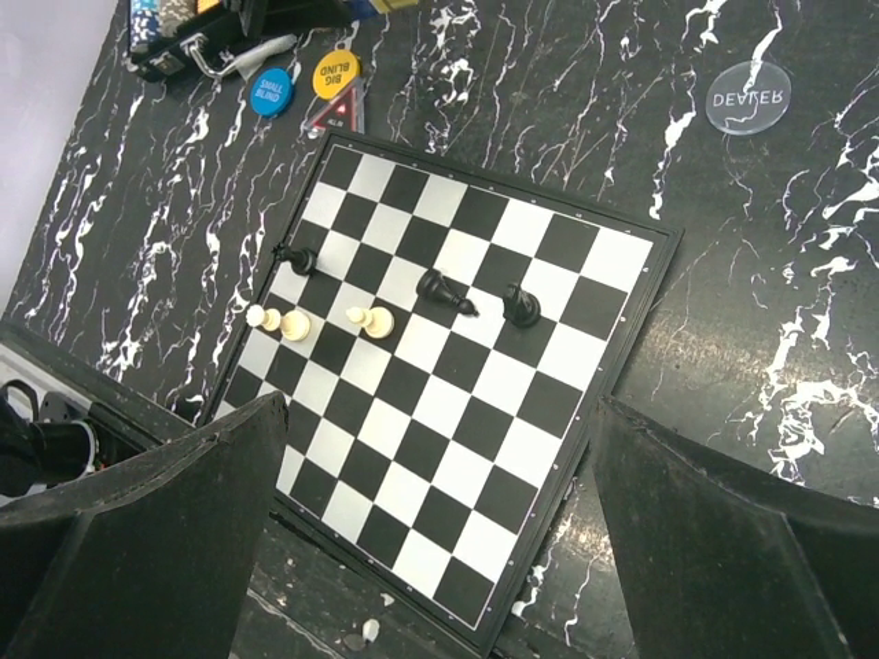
I need the width of the yellow BIG BLIND disc near (337, 69). Tell me briefly. -> 1.9 inches wide.
I need to know which of the chessboard and the yellow BIG BLIND disc near (337, 69) is farther from the camera. Answer in a sentence. -> It would be the yellow BIG BLIND disc.
How far off is the blue disc near (272, 88) from whoever took this picture? Answer in a sentence. -> That's 21.3 inches.
What's the spatial distance between the chessboard near (437, 438) and the yellow BIG BLIND disc near (337, 69)? Tell me briefly. -> ~14.2 inches
